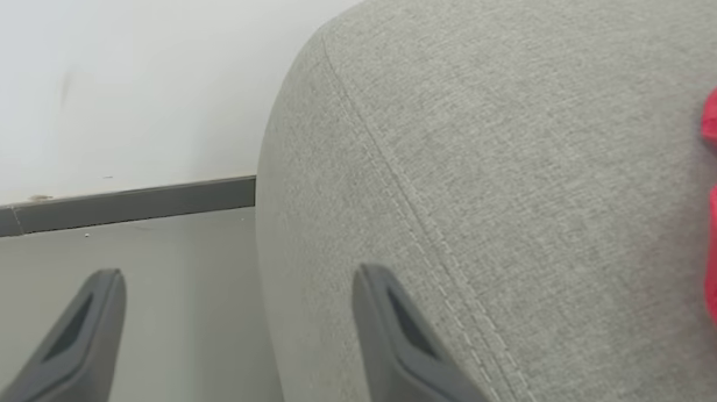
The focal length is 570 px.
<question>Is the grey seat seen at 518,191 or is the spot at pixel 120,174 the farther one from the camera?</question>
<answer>the spot at pixel 120,174</answer>
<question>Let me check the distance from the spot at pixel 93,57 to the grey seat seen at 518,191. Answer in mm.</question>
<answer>approx. 509 mm</answer>
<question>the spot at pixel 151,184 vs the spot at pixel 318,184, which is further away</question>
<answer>the spot at pixel 151,184</answer>
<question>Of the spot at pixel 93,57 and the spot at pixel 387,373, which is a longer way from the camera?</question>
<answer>the spot at pixel 93,57</answer>
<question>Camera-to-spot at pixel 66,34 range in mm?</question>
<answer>approx. 564 mm</answer>
